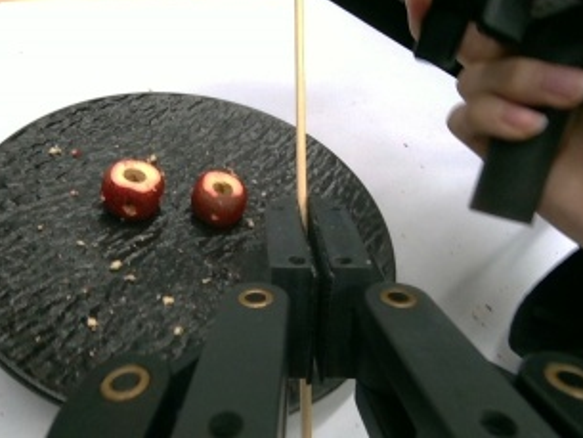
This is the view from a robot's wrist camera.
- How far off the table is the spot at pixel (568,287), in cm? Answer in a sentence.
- It's 4.7 cm up.
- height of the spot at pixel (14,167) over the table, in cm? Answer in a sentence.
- Its height is 2.0 cm.
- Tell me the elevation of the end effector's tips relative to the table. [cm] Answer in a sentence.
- The tips are 9.2 cm up.
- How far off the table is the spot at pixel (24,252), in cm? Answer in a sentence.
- Its height is 1.6 cm.
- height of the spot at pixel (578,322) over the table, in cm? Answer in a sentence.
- Its height is 4.3 cm.
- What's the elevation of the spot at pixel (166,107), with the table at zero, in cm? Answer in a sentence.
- Its height is 1.9 cm.
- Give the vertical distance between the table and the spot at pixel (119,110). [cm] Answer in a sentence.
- Its height is 2.0 cm.
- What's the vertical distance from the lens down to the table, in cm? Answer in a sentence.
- It's 17.3 cm up.
